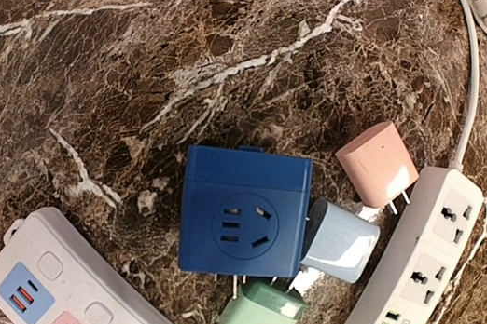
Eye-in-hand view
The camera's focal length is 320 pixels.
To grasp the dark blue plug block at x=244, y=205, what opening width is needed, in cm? 5.7 centimeters
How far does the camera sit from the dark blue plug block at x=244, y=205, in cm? 14.5 centimeters
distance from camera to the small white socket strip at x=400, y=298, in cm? 19.4 centimeters
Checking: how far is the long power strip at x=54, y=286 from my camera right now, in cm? 16.5 centimeters
